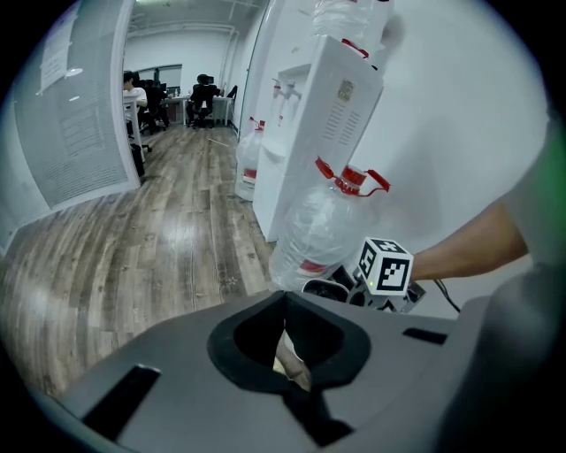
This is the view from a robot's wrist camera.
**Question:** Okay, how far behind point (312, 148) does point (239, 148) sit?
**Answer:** 12.0 inches.

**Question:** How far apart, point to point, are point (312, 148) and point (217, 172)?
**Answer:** 41.4 inches.

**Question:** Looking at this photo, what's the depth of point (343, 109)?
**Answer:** 12.6 inches.

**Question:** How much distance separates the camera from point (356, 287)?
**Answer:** 10.2 inches.

